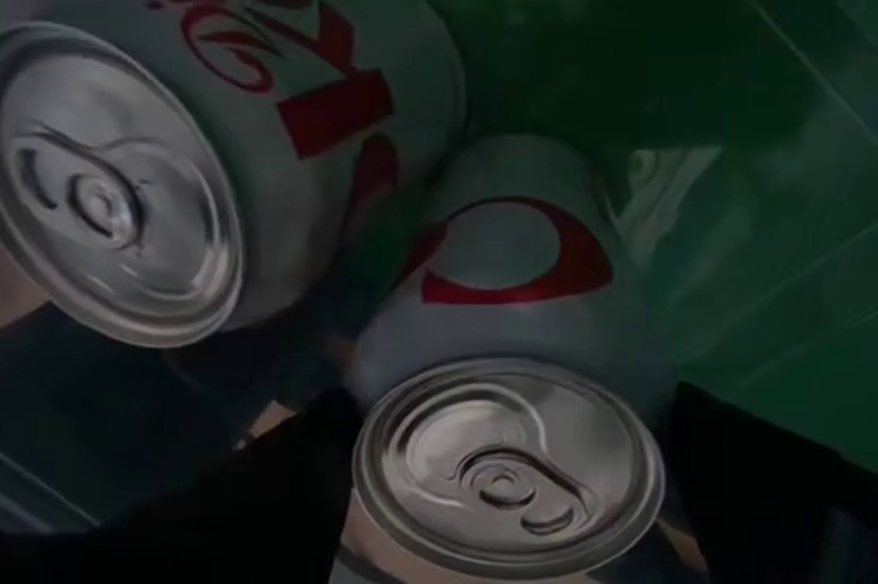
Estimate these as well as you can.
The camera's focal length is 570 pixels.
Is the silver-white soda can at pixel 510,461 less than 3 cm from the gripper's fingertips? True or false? True.
